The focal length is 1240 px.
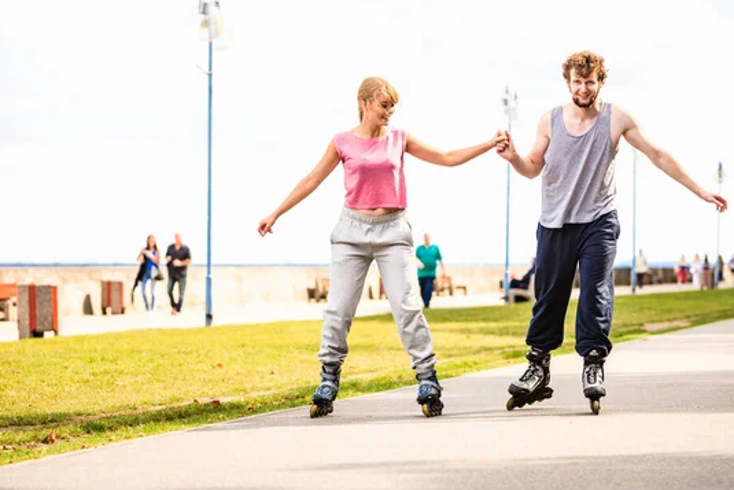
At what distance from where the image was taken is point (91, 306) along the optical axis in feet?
98.4

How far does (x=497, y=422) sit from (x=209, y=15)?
19.2m

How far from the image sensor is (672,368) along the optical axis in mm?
10867

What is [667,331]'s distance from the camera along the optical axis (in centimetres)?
1948

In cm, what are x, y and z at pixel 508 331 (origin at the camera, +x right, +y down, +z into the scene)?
(236, 144, 2069)

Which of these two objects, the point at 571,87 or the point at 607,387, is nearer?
the point at 571,87

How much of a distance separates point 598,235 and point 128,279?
87.9 feet

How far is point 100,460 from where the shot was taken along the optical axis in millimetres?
5849

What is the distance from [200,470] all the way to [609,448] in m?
1.96

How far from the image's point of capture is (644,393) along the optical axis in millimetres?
8594

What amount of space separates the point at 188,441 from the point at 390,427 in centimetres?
114

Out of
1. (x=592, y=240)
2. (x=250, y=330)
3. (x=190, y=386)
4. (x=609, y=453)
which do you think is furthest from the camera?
(x=250, y=330)

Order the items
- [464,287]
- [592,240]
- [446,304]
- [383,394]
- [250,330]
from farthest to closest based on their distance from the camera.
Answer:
1. [464,287]
2. [446,304]
3. [250,330]
4. [383,394]
5. [592,240]

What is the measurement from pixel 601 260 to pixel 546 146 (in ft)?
2.60

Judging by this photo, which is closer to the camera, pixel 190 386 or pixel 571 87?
pixel 571 87

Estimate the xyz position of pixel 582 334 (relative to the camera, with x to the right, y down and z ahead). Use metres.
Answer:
(1.30, 0.54, 7.50)

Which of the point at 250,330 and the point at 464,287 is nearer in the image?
the point at 250,330

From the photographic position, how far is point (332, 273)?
7.55 m

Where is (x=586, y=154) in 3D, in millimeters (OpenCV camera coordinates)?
(1304, -538, 7351)

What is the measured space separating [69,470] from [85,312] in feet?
81.8

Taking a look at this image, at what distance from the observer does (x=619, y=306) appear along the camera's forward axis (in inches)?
1315

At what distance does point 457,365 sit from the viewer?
41.7ft

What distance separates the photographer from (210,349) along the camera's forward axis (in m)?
15.7
